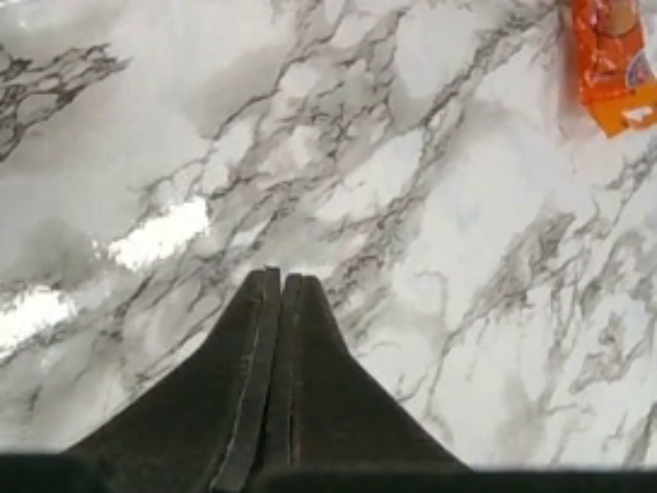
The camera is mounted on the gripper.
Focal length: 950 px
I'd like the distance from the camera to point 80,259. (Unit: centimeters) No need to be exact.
31 centimeters
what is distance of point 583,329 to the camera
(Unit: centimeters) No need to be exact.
55 centimeters
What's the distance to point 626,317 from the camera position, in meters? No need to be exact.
0.59 meters
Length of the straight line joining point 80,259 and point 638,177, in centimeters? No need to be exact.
40 centimeters
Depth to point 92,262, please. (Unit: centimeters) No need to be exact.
32 centimeters
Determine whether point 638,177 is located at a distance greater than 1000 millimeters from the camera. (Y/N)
N
